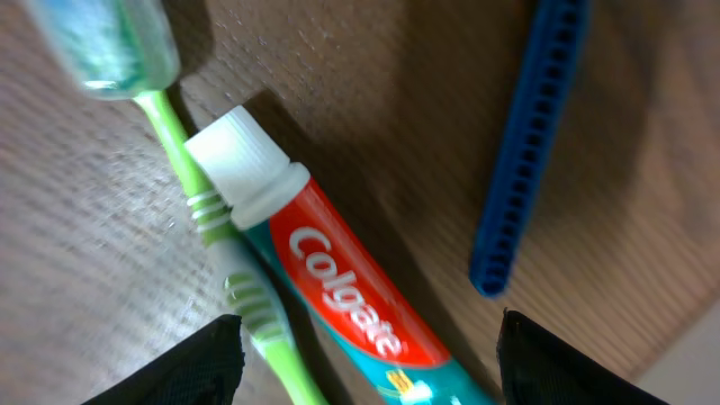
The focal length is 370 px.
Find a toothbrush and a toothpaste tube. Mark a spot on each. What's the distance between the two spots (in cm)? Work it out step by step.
Toothbrush: pixel (108, 37), depth ≈ 7.1 cm
Toothpaste tube: pixel (286, 217), depth ≈ 8.7 cm
Difference in the image plane ≈ 4.8 cm
Depth difference = 8.7 - 7.1 = 1.6 cm
Straight-line distance = √(difference in the image plane² + depth difference²) = √(4.8² + 1.6²) = 5.1 cm
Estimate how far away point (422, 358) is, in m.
0.108
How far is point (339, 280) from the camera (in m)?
0.094
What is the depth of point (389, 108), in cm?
10.1
